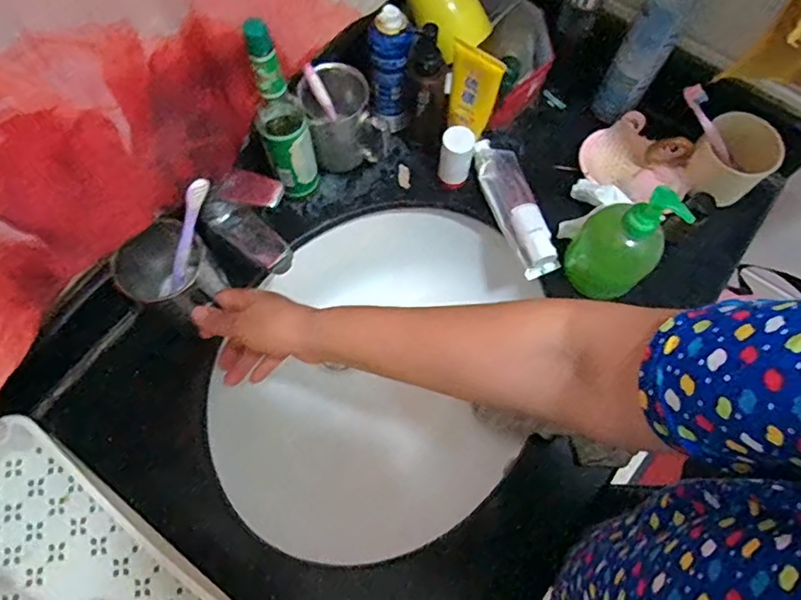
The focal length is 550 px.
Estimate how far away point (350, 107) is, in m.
0.595
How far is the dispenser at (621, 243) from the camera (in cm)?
56.0
